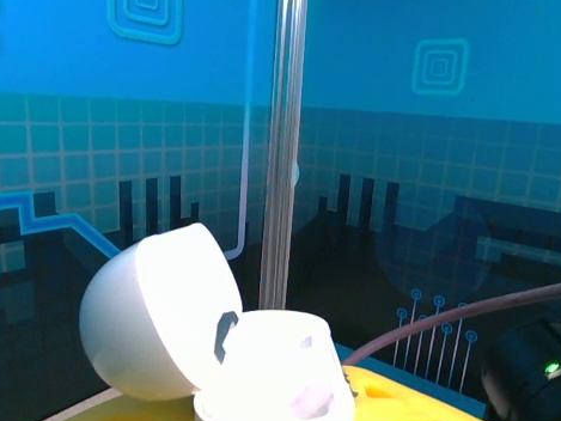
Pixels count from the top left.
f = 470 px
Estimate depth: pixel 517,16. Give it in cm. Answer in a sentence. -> Its depth is about 61 centimetres.
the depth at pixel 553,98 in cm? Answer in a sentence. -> Its depth is about 60 centimetres.
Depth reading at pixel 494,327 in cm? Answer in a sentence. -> The camera is 67 centimetres from pixel 494,327.
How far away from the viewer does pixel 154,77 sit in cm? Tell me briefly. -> 63 centimetres or so.
